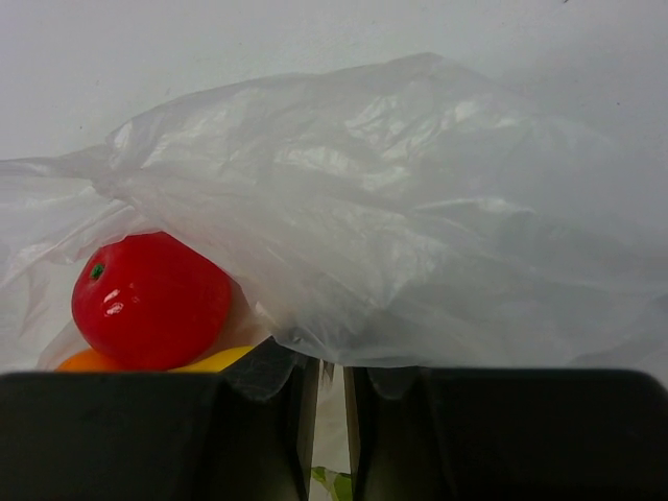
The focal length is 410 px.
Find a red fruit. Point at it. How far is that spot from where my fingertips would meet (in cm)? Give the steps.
Where the fingertips would meet: at (330, 306), depth: about 14.9 cm
Red fruit: at (149, 297), depth: about 19.9 cm
Ahead = object depth - fingertip depth = 19.9 - 14.9 = 5.0 cm
Right of the fingertips: about -8.8 cm
Down from the fingertips: about 0.3 cm
Distance = sqrt(ahead^2 + right^2 + down^2) = sqrt(5.0^2 + (-8.8)^2 + 0.3^2) = 10.1 cm
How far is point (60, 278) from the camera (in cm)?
30.2
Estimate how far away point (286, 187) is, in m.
0.226
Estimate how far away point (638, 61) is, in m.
0.167
